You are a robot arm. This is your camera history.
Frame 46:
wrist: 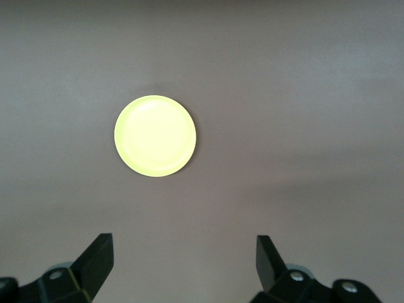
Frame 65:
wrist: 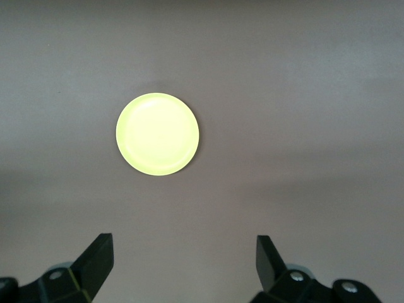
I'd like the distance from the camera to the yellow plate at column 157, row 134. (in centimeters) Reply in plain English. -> From the viewpoint of this photo, the yellow plate at column 157, row 134 is 55.7 cm away.
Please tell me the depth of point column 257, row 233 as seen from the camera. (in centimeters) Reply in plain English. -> The depth at point column 257, row 233 is 59.4 cm.
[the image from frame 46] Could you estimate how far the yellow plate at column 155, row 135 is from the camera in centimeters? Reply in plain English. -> The z-distance from the camera to the yellow plate at column 155, row 135 is 56.5 cm.
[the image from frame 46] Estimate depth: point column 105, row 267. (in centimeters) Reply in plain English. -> In camera coordinates, point column 105, row 267 has a depth of 13.8 cm.
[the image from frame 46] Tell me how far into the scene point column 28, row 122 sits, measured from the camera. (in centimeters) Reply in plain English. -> The distance between the lens and point column 28, row 122 is 56.6 cm.
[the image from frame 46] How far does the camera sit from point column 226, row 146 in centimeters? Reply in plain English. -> The distance between the camera and point column 226, row 146 comes out to 57.2 cm.
